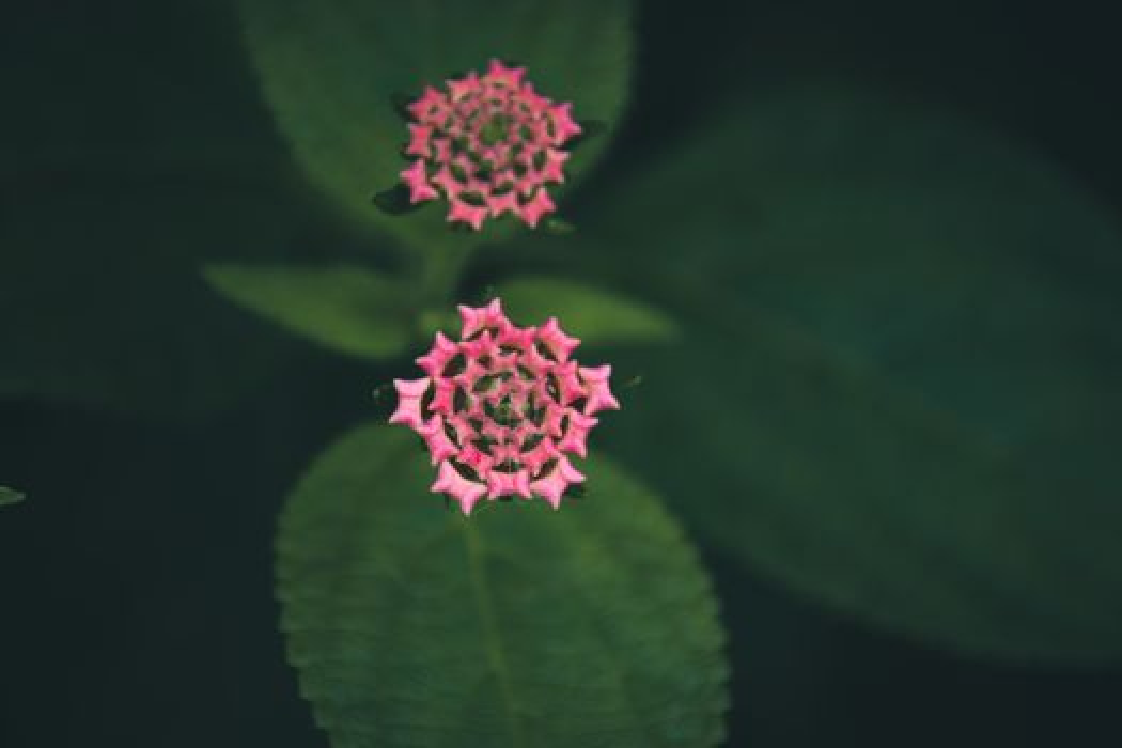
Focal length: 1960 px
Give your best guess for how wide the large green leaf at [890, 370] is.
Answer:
I'd say 6.1 cm.
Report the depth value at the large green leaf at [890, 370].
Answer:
Close to 23.2 cm.
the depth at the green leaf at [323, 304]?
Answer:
18.5 cm from the camera.
